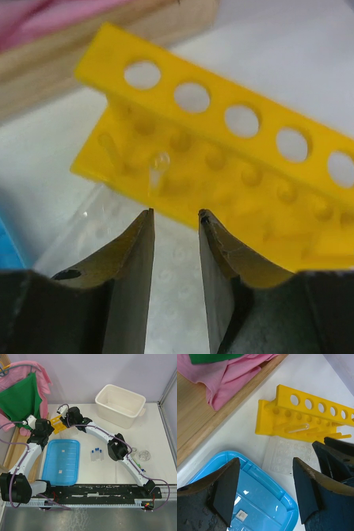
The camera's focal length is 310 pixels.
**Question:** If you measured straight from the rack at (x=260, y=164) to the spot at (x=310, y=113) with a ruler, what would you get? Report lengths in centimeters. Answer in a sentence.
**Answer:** The spot at (x=310, y=113) lies at a distance from the rack at (x=260, y=164) of about 14.3 cm.

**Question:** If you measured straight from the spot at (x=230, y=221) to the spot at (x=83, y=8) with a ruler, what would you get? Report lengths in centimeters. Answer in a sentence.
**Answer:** The spot at (x=83, y=8) lies at a distance from the spot at (x=230, y=221) of about 20.9 cm.

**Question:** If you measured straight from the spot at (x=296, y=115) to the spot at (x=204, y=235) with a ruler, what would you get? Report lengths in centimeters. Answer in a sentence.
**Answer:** The spot at (x=204, y=235) lies at a distance from the spot at (x=296, y=115) of about 10.5 cm.

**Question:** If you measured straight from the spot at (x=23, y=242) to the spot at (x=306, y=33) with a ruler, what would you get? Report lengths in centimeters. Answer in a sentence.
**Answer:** The spot at (x=306, y=33) lies at a distance from the spot at (x=23, y=242) of about 31.8 cm.

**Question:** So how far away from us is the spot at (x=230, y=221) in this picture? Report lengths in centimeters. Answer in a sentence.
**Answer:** The z-distance from the camera to the spot at (x=230, y=221) is 23.8 cm.

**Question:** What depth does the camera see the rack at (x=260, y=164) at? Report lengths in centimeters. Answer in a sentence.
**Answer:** Along the camera's viewing axis, the rack at (x=260, y=164) is 17.2 cm out.

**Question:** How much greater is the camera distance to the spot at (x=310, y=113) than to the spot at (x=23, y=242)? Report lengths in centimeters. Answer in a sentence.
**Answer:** The depth of the spot at (x=310, y=113) exceeds that of the spot at (x=23, y=242) by 5.0 cm.

